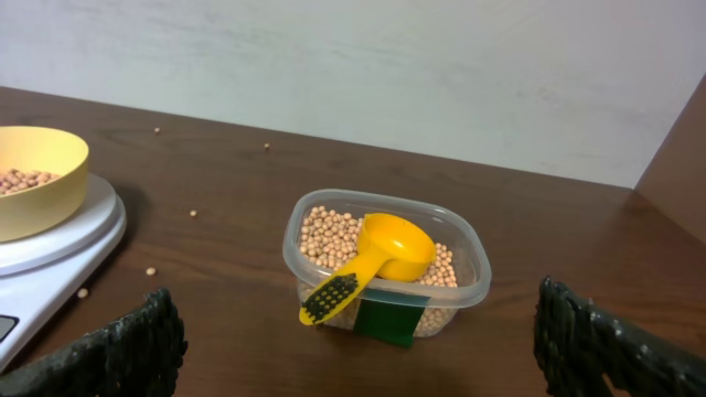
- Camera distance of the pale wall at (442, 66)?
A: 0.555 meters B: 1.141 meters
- A
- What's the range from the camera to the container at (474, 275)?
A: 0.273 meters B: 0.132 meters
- A
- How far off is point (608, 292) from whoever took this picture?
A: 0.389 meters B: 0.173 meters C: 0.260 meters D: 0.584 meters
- A
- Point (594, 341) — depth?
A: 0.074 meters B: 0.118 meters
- A
